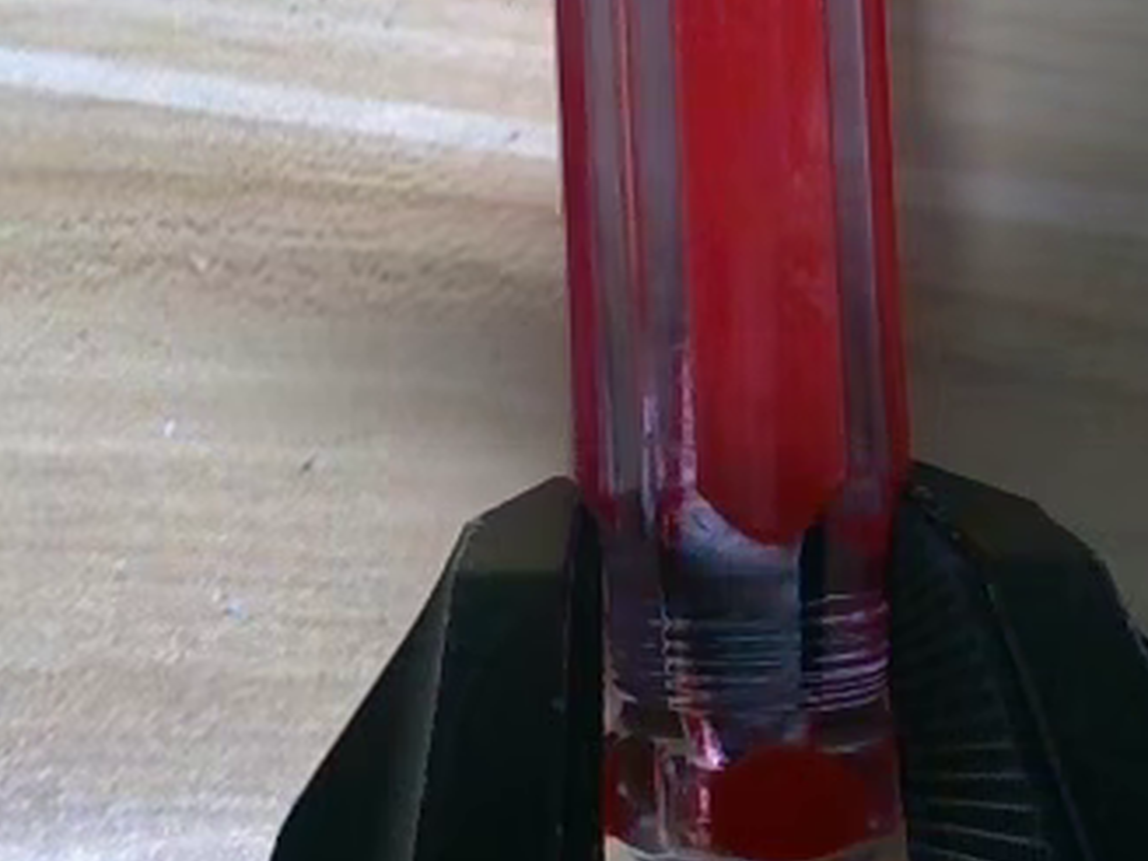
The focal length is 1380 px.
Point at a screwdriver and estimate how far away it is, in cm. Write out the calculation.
Location: (733, 264)
Endpoints: (576, 402), (904, 387)
Span in the image = √((904 − 576)² + (402 − 387)²) = 328 px
Actual span ≈ 2.3 cm
Distance = focal length × actual span / span in the image = 1380 × 2.3 / 328 = 9.7 cm
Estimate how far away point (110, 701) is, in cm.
10.8
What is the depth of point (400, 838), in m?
0.065
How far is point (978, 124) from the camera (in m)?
0.114
